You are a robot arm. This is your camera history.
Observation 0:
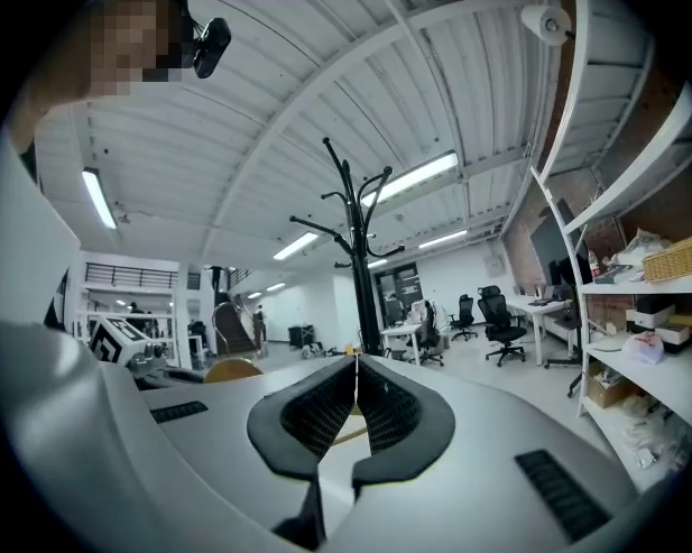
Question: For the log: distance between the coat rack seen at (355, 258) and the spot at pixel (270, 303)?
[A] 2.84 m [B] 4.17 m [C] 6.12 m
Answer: C

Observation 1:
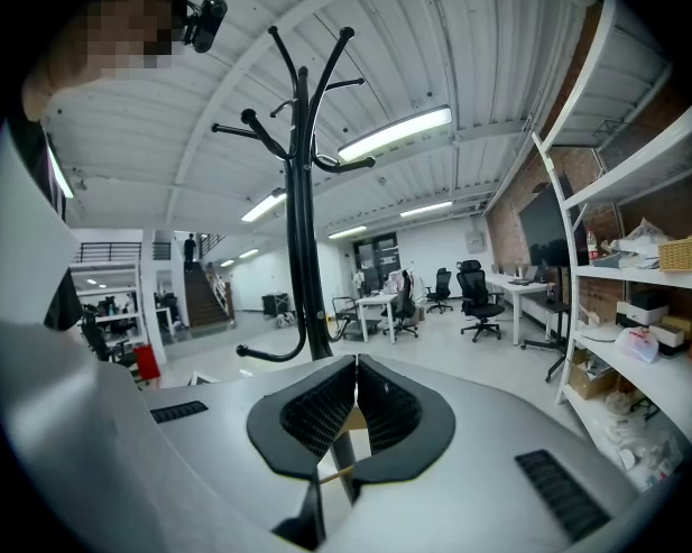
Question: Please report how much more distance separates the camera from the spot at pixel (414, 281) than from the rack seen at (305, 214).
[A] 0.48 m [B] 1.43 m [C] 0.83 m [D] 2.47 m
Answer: D

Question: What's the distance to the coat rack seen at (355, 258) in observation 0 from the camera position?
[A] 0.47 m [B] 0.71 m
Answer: A

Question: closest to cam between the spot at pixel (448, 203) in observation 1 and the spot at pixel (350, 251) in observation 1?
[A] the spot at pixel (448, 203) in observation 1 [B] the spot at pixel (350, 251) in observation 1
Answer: A

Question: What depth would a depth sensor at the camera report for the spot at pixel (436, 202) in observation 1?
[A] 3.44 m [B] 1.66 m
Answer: A

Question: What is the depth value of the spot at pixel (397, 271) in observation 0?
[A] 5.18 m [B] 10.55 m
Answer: A

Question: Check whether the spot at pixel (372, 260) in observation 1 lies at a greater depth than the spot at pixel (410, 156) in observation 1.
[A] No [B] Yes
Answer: B

